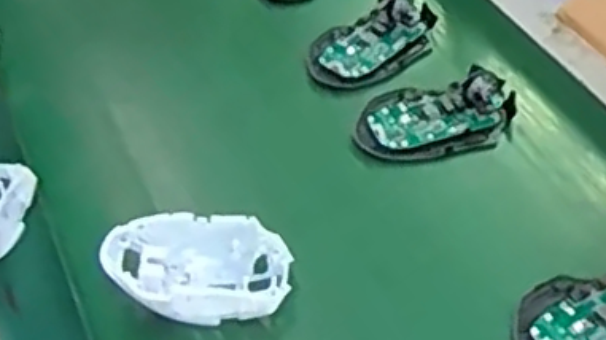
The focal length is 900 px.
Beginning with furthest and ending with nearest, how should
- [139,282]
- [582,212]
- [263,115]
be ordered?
1. [263,115]
2. [582,212]
3. [139,282]

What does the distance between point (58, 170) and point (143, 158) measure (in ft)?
0.240

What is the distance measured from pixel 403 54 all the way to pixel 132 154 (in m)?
0.225

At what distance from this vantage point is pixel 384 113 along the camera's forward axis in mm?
655

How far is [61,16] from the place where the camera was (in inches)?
33.94

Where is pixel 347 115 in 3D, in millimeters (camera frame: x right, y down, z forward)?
(33, -41, 667)

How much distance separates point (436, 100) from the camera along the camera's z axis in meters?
0.659

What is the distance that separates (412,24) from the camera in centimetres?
72.4

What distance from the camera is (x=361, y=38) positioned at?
71.8 centimetres

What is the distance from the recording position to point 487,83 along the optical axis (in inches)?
25.90

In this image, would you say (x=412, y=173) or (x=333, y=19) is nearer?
(x=412, y=173)

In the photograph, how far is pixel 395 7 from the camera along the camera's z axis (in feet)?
2.384

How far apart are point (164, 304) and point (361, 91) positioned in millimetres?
243

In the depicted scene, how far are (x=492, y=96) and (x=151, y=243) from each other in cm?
27.1

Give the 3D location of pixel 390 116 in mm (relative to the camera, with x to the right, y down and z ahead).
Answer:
(63, -38, 653)

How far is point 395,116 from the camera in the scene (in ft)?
2.141

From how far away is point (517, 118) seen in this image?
25.61 inches

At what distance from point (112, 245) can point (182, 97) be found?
20.2cm

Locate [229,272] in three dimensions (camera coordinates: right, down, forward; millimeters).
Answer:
(-46, 65, 566)

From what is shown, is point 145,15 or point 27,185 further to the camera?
point 145,15

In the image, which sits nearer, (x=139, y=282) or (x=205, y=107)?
(x=139, y=282)

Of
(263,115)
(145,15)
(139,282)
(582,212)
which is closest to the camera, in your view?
(139,282)

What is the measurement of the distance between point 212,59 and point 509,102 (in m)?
0.240
